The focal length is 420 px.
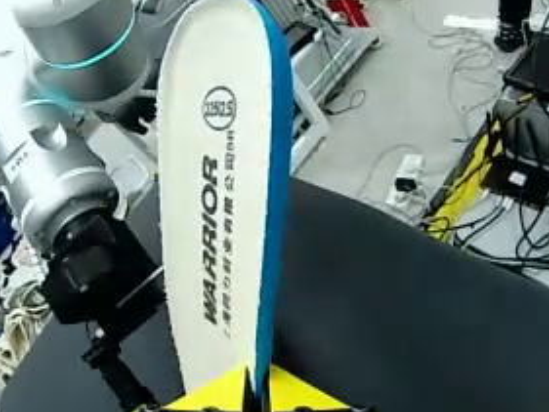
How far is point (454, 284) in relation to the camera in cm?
33.9

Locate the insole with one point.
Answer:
(219, 194)

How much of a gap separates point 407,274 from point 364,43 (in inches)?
72.97

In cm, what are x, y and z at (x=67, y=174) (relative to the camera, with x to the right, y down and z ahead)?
(-17.1, -2.7, 31.2)

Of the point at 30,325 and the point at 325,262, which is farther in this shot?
the point at 30,325

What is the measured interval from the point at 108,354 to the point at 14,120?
231mm

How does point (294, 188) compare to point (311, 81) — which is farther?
point (311, 81)

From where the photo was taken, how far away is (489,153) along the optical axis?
1.151m

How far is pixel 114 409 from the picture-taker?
0.466 m

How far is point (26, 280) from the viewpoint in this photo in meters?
1.235

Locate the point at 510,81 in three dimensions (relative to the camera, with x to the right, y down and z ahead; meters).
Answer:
(0.630, -0.337, 0.937)

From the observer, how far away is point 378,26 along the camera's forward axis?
7.037 ft

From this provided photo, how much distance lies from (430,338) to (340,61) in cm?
175.7

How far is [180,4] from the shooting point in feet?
5.172

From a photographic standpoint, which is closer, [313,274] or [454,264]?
[454,264]

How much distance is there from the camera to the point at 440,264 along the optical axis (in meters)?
0.358

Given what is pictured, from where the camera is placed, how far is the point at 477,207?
3.639 feet

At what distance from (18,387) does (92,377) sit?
0.882 ft
